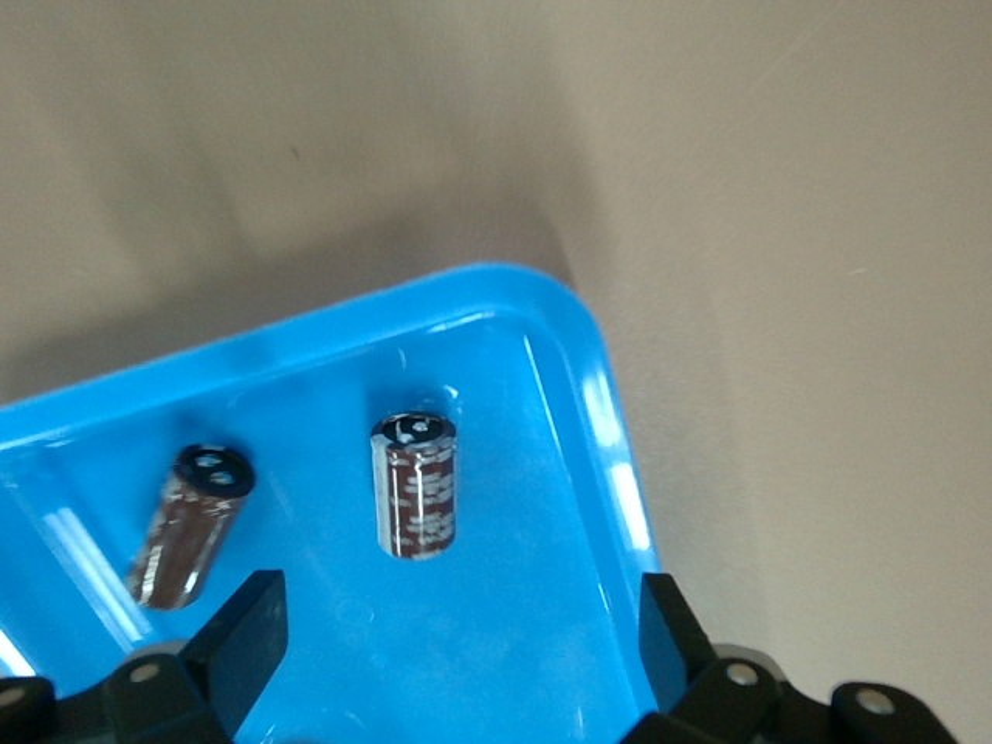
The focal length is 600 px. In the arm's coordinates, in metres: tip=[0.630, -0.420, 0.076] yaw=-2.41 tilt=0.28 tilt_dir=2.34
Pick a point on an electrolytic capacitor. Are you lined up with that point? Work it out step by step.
Electrolytic capacitor: pixel (416, 484)
Going straight down, the gripper lands at: (471, 467)
Offset right in the image ≈ -0.018 m
Offset up in the image ≈ 0.007 m (measured parallel to the ground, though from here the point appears below the landing spot)
Image right, in the arm's axes = (cos(yaw), sin(yaw)) = (cos(-2.41), sin(-2.41)) = (-0.744, -0.668)
Image up, in the arm's axes = (-sin(yaw), cos(yaw)) = (0.668, -0.744)
Move = offset right × image right + offset up × image up = -0.018 × (-0.744, -0.668) + 0.007 × (0.668, -0.744) = (0.018, 0.007) m
New position = tip + move = (0.630, -0.420) + (0.018, 0.007) = (0.648, -0.413) m
Distance to move = √(0.018² + 0.007²) = 0.019 m
Lined up (within 0.02 m)? 0.019 < 0.02, so yes
